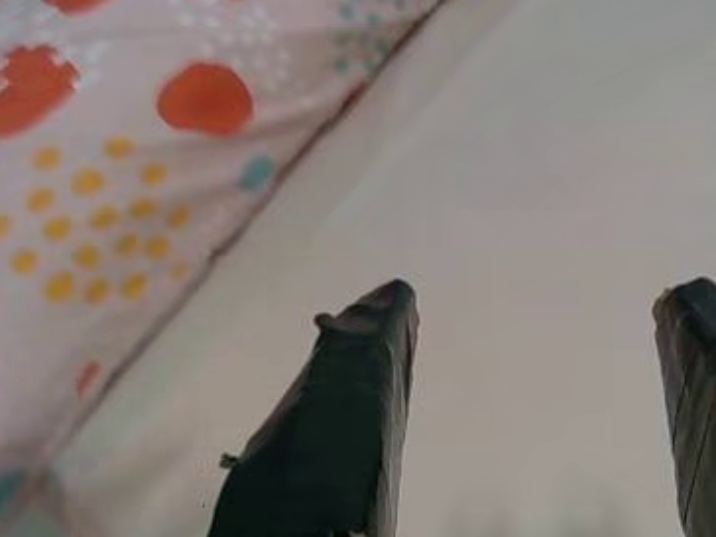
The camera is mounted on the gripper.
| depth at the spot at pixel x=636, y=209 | 0.430 metres. |
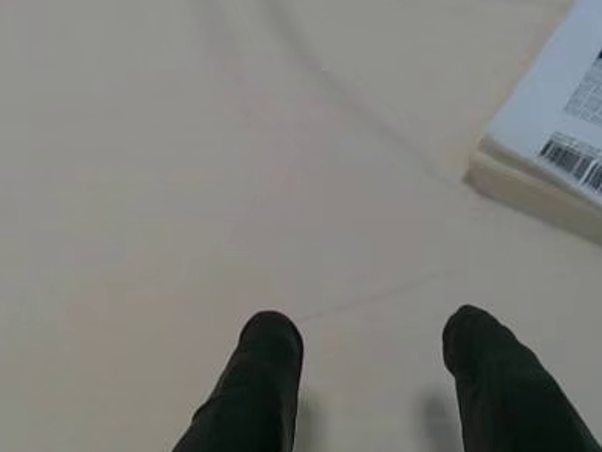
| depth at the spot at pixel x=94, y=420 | 0.170 metres. |
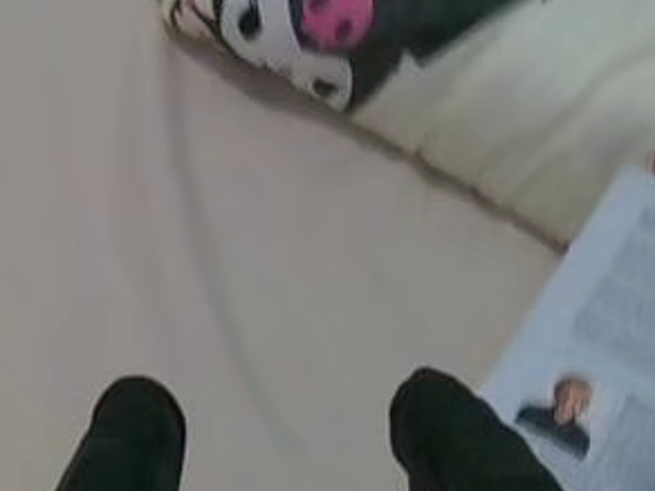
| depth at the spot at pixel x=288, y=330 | 0.437 metres. |
